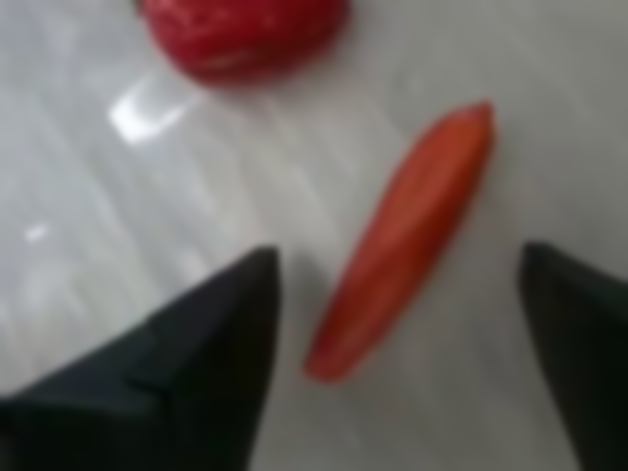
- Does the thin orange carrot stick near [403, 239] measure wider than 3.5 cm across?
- no
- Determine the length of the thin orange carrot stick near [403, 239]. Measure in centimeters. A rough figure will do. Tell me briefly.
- Roughly 6 cm at its longest.
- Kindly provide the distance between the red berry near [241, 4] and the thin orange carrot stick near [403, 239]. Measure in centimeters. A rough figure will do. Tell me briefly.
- Looks like 5 cm.
